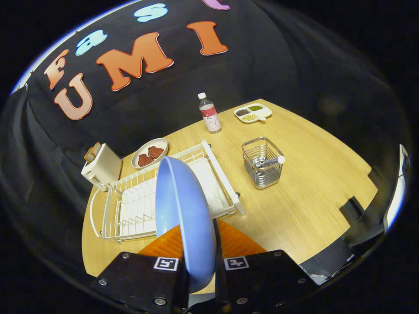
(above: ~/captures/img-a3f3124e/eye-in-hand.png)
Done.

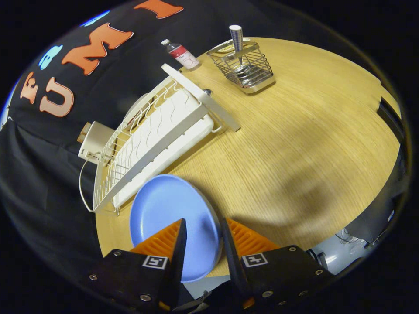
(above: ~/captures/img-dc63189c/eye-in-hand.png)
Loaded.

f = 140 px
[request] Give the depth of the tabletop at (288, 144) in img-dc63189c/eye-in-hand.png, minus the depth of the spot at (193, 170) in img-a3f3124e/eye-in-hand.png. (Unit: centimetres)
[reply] -29.8
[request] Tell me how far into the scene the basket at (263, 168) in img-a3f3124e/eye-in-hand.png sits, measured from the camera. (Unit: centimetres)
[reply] 27.4
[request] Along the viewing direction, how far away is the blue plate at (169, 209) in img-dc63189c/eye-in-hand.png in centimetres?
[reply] 20.6
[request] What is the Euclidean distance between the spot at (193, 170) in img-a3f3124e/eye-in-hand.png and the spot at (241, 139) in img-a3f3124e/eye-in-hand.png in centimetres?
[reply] 20.9
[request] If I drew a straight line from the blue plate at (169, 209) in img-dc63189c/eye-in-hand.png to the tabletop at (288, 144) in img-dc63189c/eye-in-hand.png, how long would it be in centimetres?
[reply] 20.3
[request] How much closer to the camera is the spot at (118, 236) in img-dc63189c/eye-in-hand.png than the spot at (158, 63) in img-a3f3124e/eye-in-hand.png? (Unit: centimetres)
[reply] 24.0
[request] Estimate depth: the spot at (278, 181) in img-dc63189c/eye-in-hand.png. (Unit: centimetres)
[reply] 14.4
